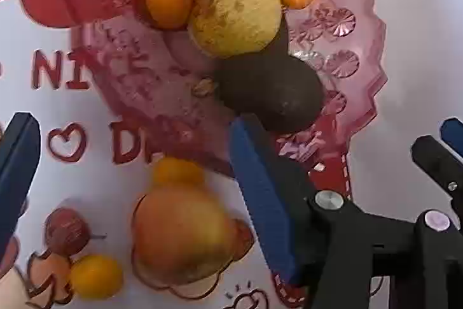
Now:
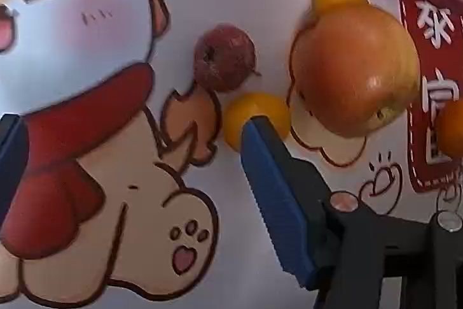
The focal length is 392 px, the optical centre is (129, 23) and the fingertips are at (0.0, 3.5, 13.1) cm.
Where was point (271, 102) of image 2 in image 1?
[107, 262]
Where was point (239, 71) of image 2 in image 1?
[71, 243]
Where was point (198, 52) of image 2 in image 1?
[46, 228]
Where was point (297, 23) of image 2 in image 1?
[138, 193]
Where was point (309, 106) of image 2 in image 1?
[142, 262]
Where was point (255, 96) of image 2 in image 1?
[95, 257]
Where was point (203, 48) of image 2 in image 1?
[47, 226]
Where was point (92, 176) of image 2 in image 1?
out of view
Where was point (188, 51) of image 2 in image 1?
[42, 225]
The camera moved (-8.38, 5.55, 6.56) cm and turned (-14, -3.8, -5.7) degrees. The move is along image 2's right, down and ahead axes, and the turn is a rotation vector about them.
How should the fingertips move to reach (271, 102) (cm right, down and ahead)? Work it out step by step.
Same point in image 1: (107, 262)
Lens distortion: too large to triangulate
Depth ≈ 17.9 cm
Right of the camera ≈ 6.9 cm
Down from the camera ≈ 3.9 cm
Offset = (right, down, depth) - fingertips = (6.9, 3.9, 17.9) - (0.0, 3.5, 13.1) = (6.9, 0.4, 4.8) cm
Between the fingers? no
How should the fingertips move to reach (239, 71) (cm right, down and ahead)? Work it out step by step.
Same point in image 1: (71, 243)
Lens distortion: too large to triangulate
Depth ≈ 18.0 cm
Right of the camera ≈ 5.2 cm
Down from the camera ≈ 2.3 cm
Offset = (right, down, depth) - fingertips = (5.2, 2.3, 18.0) - (0.0, 3.5, 13.1) = (5.2, -1.2, 4.9) cm
Between the fingers? no
